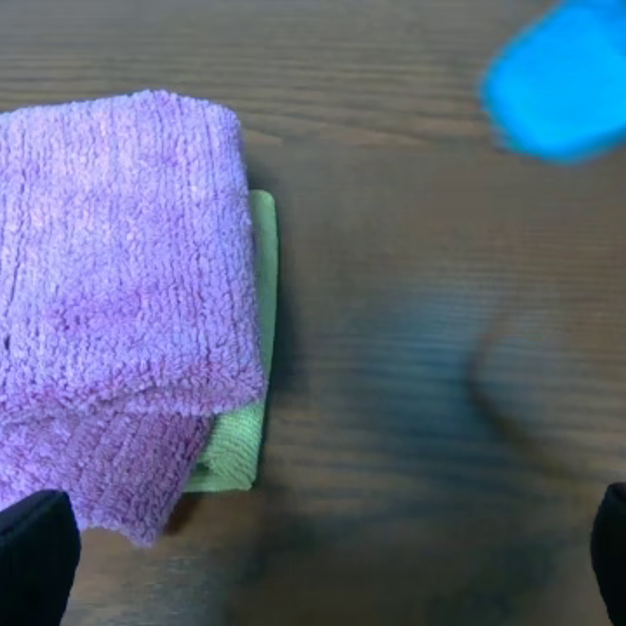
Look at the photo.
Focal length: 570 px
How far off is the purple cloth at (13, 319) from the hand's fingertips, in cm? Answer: 11.5
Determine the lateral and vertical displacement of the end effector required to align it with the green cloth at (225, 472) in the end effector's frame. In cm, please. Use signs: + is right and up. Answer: (-3.2, -5.7)
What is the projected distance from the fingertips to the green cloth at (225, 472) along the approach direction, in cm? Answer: 7.4
